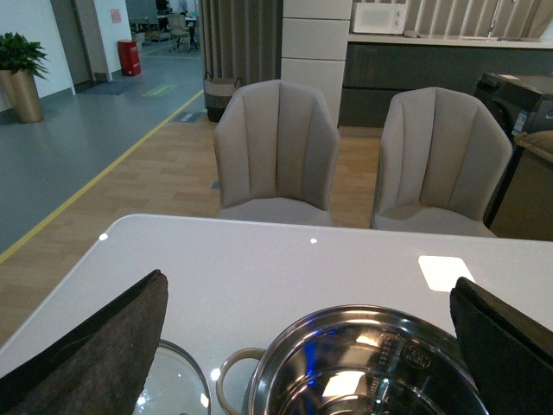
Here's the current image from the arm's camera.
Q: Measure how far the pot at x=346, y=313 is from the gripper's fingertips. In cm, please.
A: 30.0 cm
